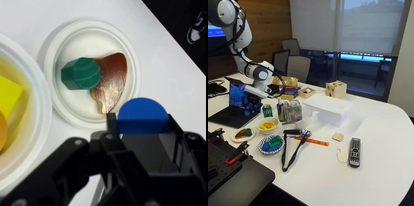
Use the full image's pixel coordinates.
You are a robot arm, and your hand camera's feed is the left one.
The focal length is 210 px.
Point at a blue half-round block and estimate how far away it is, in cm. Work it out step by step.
Pixel: (143, 112)
Endpoints: (117, 116), (168, 115)
Size in the image = sqrt((168 - 117)^2 + (116 - 115)^2) = 51 px
Real size: about 3.9 cm
Distance = focal length * real size / size in the image = 210 * 3.9 / 51 = 16.1 cm
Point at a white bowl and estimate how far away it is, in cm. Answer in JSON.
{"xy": [42, 114], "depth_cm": 21.7}
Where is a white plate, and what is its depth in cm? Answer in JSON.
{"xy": [76, 106], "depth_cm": 29.0}
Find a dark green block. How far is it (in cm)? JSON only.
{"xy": [82, 74], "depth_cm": 25.0}
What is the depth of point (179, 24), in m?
1.481
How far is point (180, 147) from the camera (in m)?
0.124
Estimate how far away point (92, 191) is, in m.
0.310
